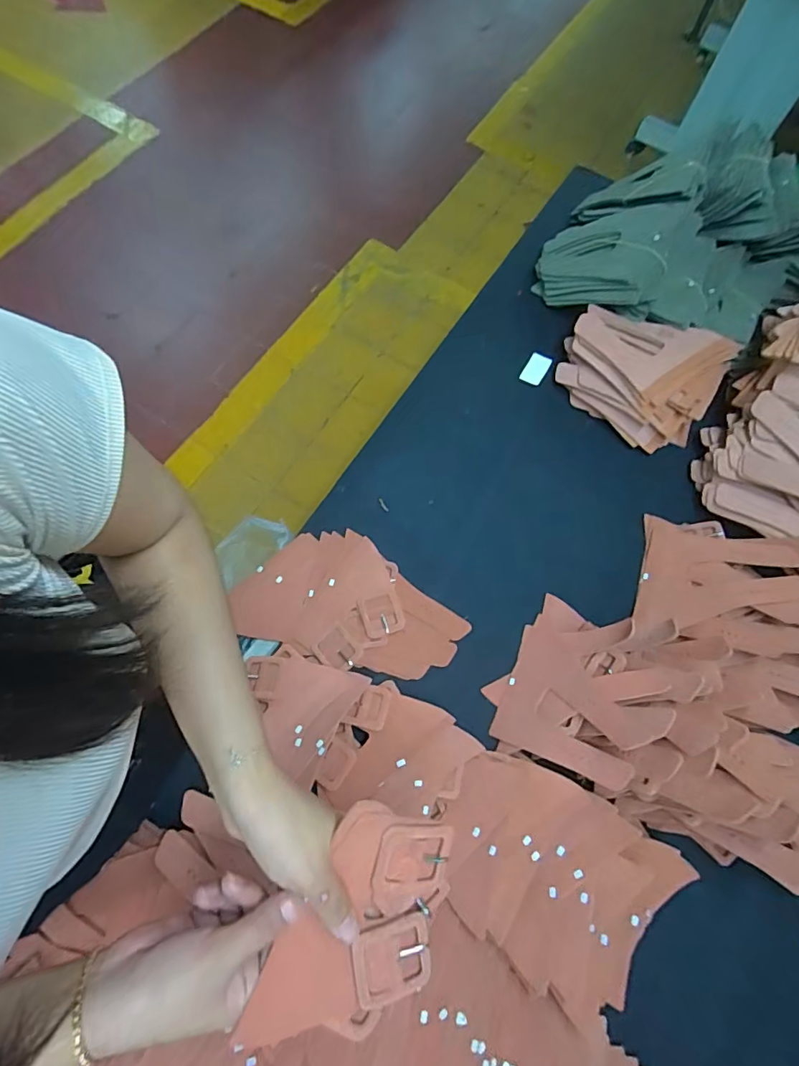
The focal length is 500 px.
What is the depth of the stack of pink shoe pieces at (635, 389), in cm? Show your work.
Endpoints: (566, 338), (705, 413)
Actual size ≈ 21.6 cm
Size in pixels = √((705 - 566)² + (413 - 338)²) = 158 px
Depth = focal length × actual size / size in pixels = 500 × 21.6 / 158 = 68.4 cm
